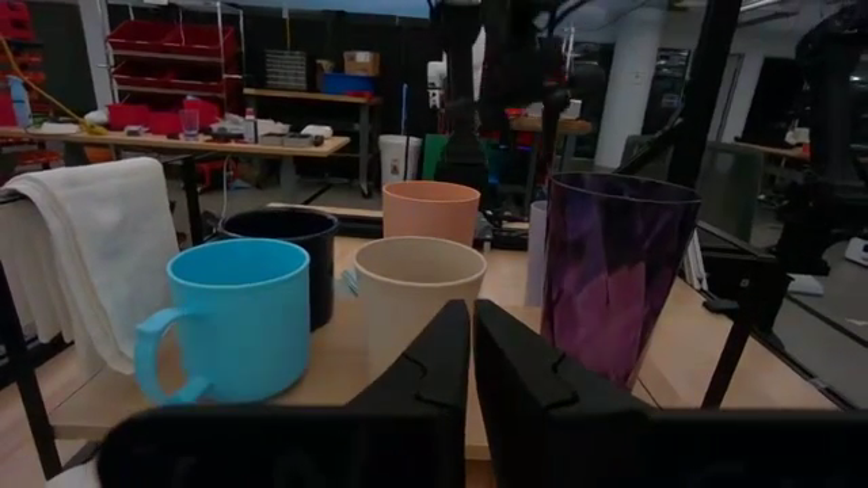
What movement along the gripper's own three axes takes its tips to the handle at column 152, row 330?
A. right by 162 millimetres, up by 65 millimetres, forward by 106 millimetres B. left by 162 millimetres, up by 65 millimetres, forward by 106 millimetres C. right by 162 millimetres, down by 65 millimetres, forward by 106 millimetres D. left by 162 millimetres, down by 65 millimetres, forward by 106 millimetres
D
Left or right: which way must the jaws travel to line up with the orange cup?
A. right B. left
B
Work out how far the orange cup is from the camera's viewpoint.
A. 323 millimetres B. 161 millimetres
A
